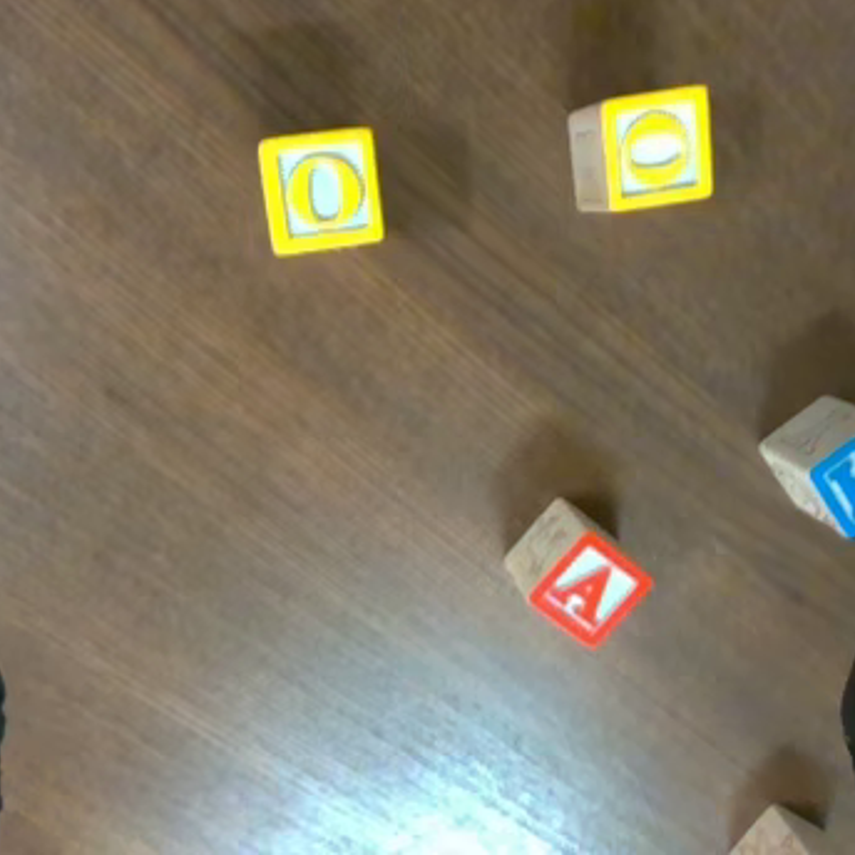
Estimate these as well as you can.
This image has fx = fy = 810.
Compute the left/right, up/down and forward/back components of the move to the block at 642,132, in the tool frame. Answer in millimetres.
Right: 67 millimetres / up: 43 millimetres / forward: 161 millimetres.
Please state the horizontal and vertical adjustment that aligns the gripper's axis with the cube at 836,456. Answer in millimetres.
Right: 137 millimetres / down: 51 millimetres.
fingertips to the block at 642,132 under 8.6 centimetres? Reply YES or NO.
NO.
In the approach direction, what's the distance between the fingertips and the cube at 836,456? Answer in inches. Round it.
~6 inches.
